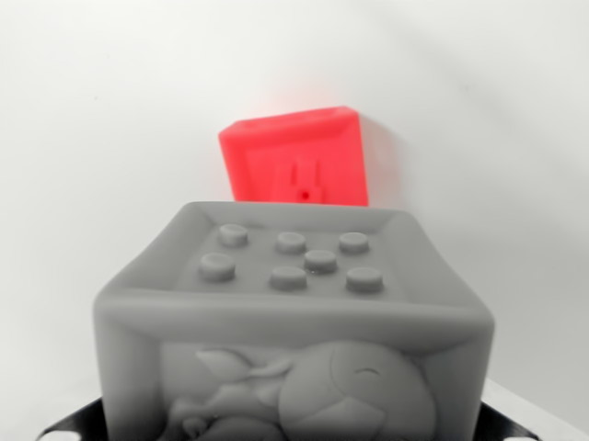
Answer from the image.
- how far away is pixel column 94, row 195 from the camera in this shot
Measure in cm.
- 23.9 centimeters.
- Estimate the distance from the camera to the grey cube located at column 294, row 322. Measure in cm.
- 6.8 centimeters.
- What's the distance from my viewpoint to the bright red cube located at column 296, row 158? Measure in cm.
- 18.5 centimeters.
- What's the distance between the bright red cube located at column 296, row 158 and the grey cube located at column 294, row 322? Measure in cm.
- 12.3 centimeters.
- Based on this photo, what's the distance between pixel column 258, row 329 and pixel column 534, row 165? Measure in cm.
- 21.1 centimeters.
